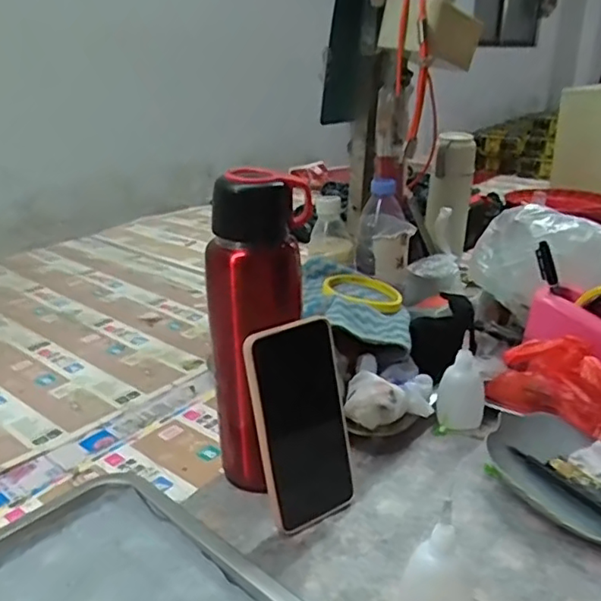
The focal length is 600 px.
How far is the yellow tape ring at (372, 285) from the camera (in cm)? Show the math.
Edge pixels: (324, 279), (402, 306)
True size ≈ 9.8 cm
Size in pixels = sqrt((402 - 324)^2 + (306 - 279)^2) = 83 px
Distance from the camera = focal length * true size / size in pixels = 600 * 9.8 / 83 = 70.8 cm
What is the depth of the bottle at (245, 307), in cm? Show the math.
Edge pixels: (268, 169), (235, 486)
True size ≈ 26.6 cm
Size in pixels = sqrt((268 - 235)^2 + (486 - 169)^2) = 319 px
Distance from the camera = focal length * true size / size in pixels = 600 * 26.6 / 319 = 50.0 cm
